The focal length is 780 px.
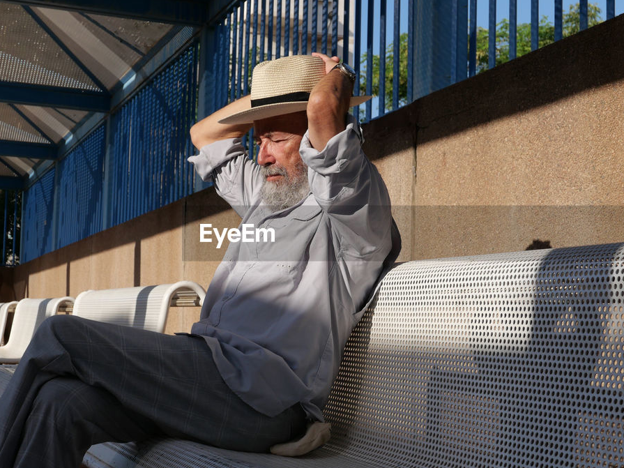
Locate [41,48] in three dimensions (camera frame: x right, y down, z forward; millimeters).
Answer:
(-2865, -1964, 8293)

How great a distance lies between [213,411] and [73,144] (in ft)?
34.2

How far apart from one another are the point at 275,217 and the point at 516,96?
3.75ft

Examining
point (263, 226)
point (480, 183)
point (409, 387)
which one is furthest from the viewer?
point (480, 183)

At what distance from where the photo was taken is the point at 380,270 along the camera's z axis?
2.28m

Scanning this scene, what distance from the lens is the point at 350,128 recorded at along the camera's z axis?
2048mm

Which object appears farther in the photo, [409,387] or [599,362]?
[409,387]

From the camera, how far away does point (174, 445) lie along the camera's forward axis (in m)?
1.90

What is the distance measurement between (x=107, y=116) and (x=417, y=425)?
867 centimetres

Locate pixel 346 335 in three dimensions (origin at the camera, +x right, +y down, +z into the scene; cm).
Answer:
(10, 29, 223)

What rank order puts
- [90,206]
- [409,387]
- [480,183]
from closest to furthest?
[409,387], [480,183], [90,206]

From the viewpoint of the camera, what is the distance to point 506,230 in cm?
296

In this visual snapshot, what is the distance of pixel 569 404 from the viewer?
4.95 feet

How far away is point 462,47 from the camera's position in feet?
11.8

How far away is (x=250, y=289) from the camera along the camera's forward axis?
88.8 inches

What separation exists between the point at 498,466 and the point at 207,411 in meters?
0.74

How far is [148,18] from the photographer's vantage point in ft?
21.8

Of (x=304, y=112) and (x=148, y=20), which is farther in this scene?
(x=148, y=20)

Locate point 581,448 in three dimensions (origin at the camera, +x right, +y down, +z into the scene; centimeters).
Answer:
(50, 40, 145)

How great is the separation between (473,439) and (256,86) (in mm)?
1463

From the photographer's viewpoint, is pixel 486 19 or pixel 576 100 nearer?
pixel 576 100

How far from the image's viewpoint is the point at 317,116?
2136mm

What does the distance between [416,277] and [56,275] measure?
10411 millimetres
